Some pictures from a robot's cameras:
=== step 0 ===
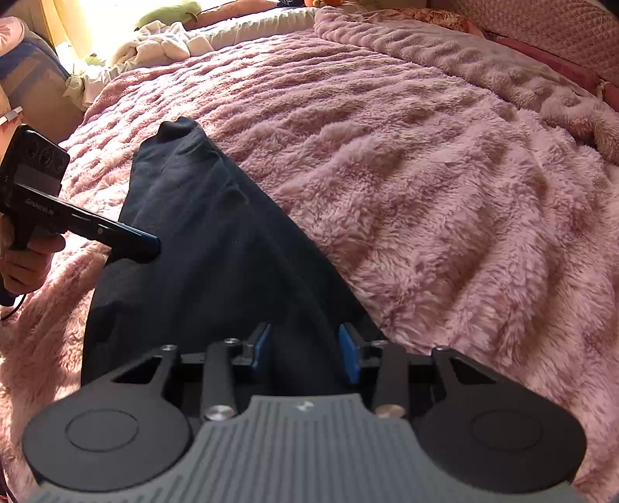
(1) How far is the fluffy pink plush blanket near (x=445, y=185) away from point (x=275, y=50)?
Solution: 83.2 cm.
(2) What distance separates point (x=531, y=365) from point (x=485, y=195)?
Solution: 15.1 cm.
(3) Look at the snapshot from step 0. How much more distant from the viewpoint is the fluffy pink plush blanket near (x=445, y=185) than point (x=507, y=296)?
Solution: 8.1 cm.
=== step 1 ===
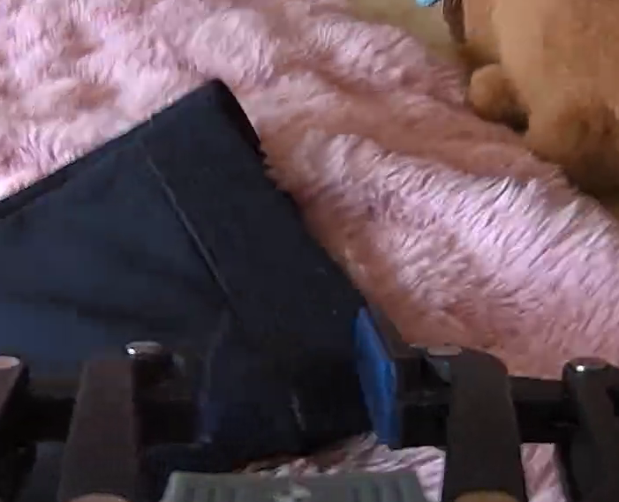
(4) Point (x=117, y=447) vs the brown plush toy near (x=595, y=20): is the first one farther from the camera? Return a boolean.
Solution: False
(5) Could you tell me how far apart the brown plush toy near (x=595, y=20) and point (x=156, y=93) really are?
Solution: 23.0 cm.
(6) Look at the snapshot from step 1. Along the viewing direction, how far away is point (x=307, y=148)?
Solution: 25.7 cm.
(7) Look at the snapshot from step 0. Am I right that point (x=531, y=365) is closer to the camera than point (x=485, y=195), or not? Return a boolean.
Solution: True
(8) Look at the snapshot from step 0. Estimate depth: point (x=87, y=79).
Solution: 79.5 cm.
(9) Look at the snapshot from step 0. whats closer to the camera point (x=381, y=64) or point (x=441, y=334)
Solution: Point (x=441, y=334).
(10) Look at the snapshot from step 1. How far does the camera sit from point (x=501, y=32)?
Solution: 34.5 cm.
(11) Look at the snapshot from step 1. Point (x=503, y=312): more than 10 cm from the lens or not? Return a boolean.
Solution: True
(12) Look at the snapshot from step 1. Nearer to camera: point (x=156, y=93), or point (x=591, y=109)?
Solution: Point (x=591, y=109).
